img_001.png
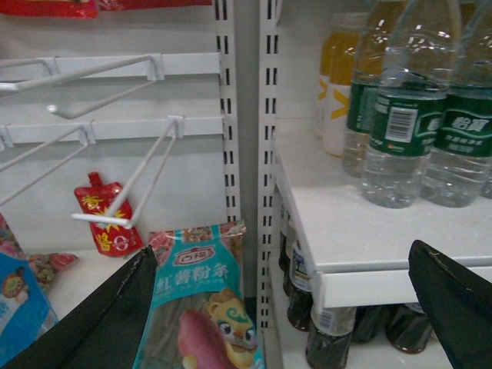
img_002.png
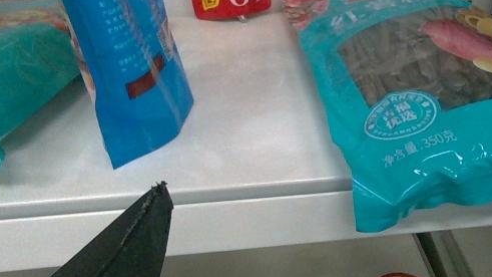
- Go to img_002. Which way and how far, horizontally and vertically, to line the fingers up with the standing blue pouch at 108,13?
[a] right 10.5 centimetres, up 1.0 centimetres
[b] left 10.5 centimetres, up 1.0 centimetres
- b
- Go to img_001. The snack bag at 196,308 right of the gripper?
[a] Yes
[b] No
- b
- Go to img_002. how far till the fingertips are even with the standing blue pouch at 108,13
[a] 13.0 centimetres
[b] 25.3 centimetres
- a
